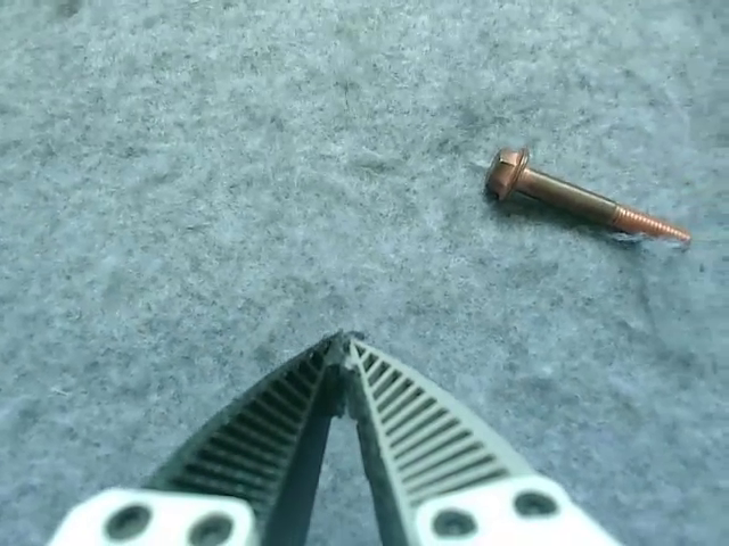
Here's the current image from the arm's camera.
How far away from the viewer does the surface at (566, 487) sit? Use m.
0.163
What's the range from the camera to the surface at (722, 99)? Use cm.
21.2
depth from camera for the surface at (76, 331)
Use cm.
17.4
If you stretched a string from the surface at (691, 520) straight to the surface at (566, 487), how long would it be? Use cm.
4.0
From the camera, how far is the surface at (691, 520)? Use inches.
6.3
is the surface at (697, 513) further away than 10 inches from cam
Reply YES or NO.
NO
